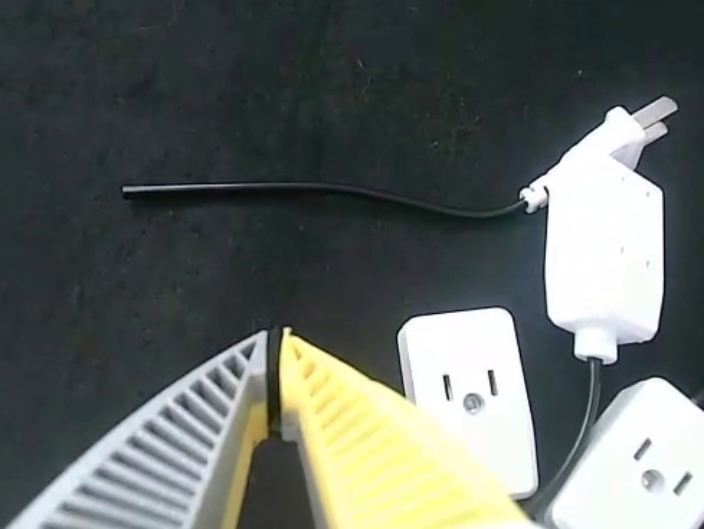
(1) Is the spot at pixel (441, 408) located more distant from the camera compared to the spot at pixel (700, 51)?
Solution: No.
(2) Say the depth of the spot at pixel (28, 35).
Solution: Approximately 22.2cm.
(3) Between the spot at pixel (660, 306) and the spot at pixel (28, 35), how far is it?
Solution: Approximately 22.0cm.
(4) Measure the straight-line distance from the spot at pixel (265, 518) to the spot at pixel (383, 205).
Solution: Approximately 9.8cm.
